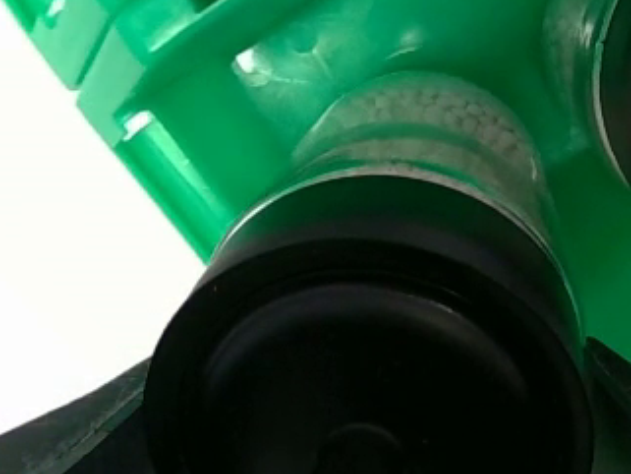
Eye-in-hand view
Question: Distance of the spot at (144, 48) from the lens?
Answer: Approx. 14.3 centimetres.

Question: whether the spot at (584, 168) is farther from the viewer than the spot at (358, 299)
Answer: Yes.

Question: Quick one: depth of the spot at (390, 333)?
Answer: Approx. 9.4 centimetres.

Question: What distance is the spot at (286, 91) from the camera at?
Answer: Approx. 21.5 centimetres.

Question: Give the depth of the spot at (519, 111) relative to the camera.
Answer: Approx. 20.6 centimetres.

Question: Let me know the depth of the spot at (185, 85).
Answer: Approx. 19.1 centimetres.

